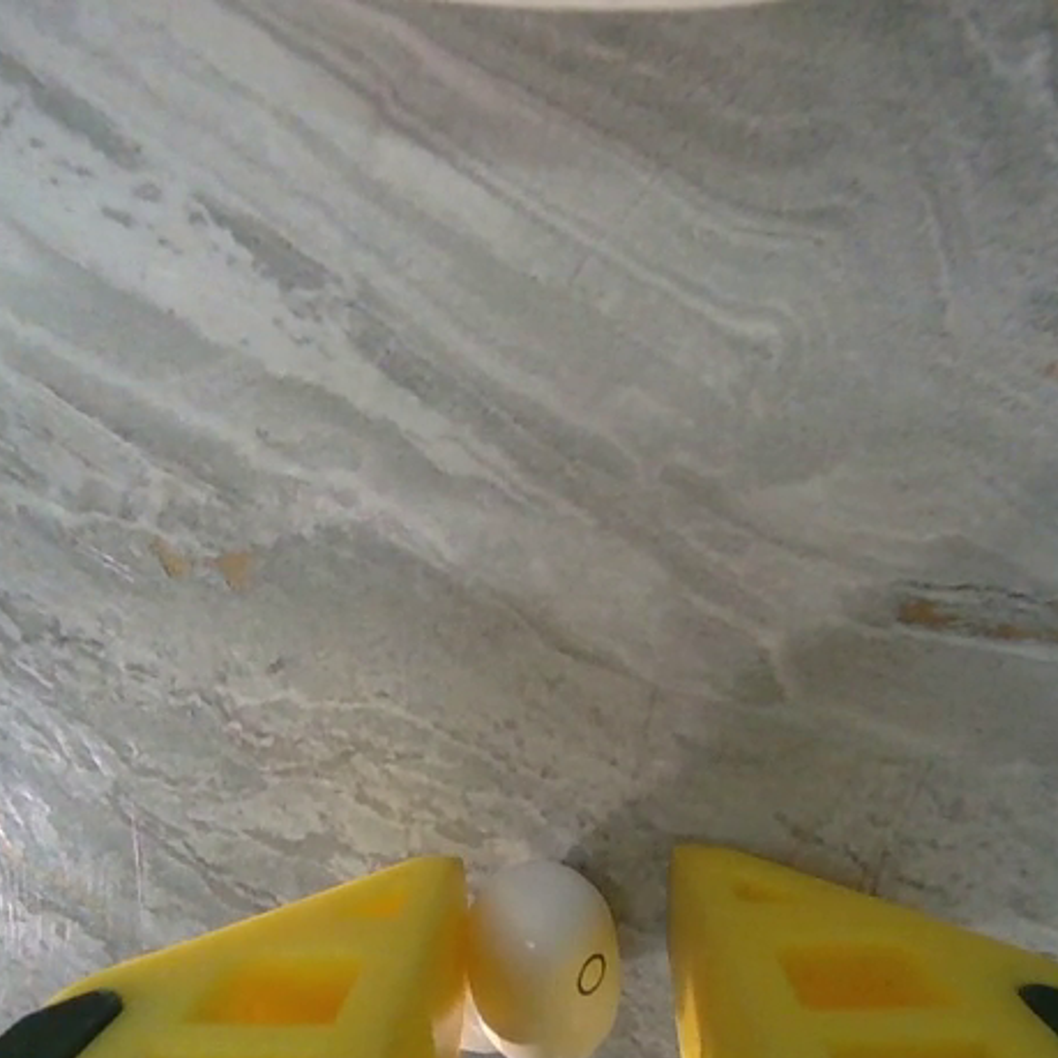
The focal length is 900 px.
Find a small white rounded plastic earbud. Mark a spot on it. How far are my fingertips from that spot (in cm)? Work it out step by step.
Where the fingertips would meet: at (568, 895), depth ≈ 9.3 cm
Small white rounded plastic earbud: at (538, 994), depth ≈ 8.6 cm
Ahead = object depth − fingertip depth = 8.6 − 9.3 = -0.7 cm
Right of the fingertips ≈ -0.3 cm
Down from the fingertips ≈ 0.7 cm
Distance = √(ahead² + right² + down²) = √((-0.7)² + (-0.3)² + 0.7²) = 1.0 cm
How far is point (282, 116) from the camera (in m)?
0.076
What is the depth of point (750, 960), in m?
0.068
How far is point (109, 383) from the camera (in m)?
0.090
